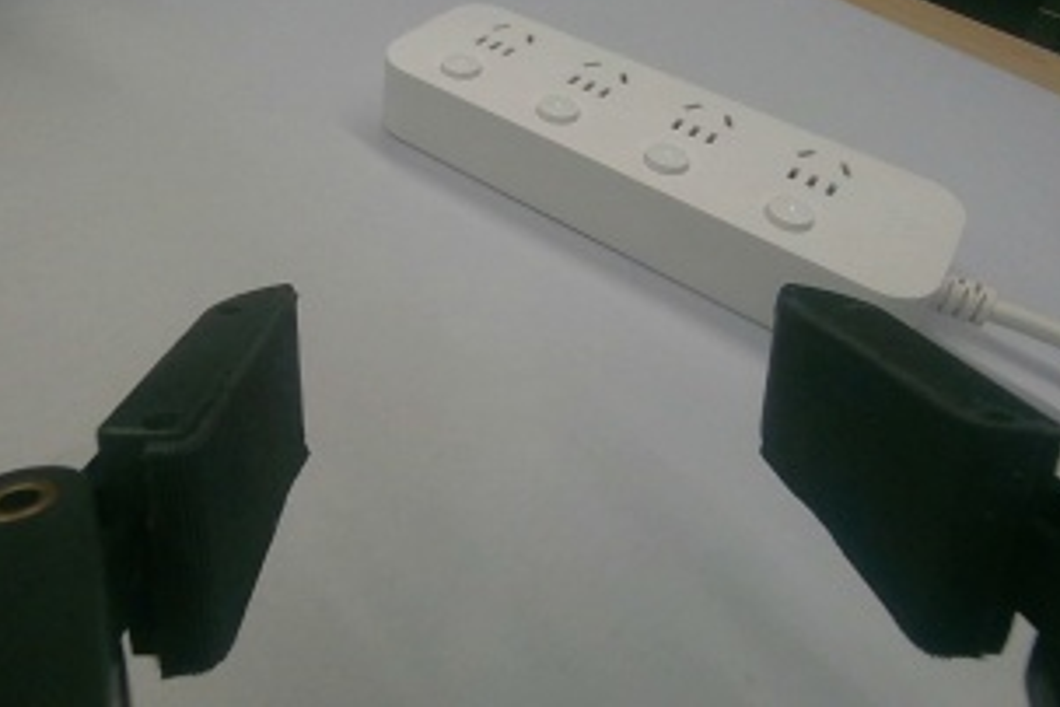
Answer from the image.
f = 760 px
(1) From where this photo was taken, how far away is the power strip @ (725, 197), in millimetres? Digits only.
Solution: 235
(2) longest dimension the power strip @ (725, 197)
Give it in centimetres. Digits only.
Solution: 18.9
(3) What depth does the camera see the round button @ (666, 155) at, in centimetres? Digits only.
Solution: 24.5
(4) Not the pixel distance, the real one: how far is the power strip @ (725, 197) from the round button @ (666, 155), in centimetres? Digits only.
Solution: 2.4
